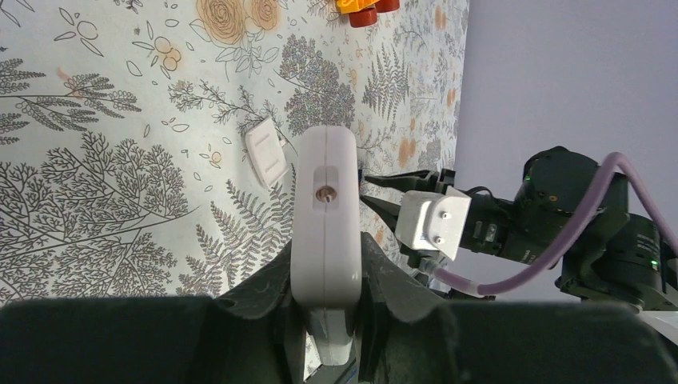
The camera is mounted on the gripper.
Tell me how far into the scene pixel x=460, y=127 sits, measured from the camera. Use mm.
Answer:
862 millimeters, roughly.
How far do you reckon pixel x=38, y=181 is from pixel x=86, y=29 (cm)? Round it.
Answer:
Just about 7 centimeters.
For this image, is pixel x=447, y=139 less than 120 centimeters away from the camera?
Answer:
yes
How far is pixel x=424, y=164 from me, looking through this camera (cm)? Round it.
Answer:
The depth is 63 centimeters.
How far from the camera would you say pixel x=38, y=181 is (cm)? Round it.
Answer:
Estimated at 15 centimeters.
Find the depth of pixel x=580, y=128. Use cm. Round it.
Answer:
About 74 centimeters.
